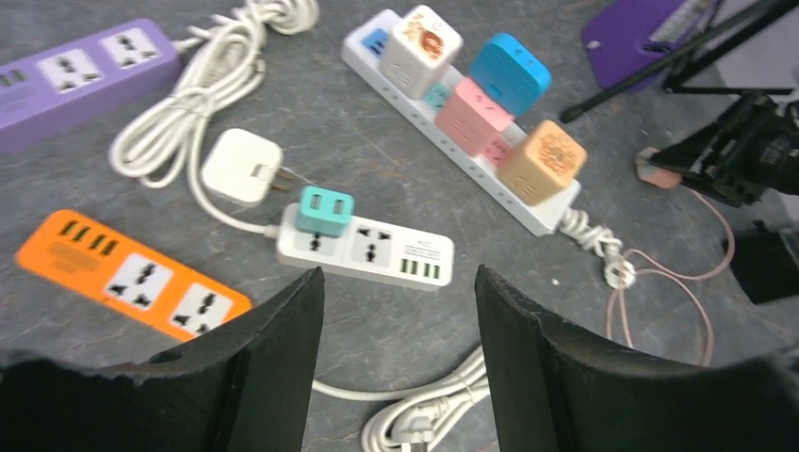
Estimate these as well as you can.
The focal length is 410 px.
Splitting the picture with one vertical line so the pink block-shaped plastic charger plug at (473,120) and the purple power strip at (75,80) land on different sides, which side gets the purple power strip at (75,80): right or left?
left
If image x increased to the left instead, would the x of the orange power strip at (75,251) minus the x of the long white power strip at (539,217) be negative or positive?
positive
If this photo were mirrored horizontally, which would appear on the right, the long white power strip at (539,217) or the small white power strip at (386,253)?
the small white power strip
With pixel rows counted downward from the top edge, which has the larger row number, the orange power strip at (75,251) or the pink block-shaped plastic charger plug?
the orange power strip
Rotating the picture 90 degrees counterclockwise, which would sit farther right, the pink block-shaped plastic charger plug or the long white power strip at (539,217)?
the long white power strip
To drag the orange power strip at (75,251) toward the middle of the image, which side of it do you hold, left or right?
right
